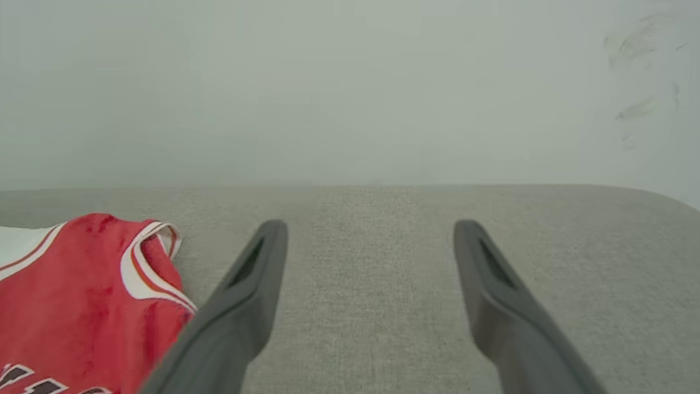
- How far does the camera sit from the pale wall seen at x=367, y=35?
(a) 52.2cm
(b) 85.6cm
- a
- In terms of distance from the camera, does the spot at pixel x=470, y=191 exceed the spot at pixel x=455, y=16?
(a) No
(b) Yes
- a
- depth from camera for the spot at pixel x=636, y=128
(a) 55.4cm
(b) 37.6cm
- a
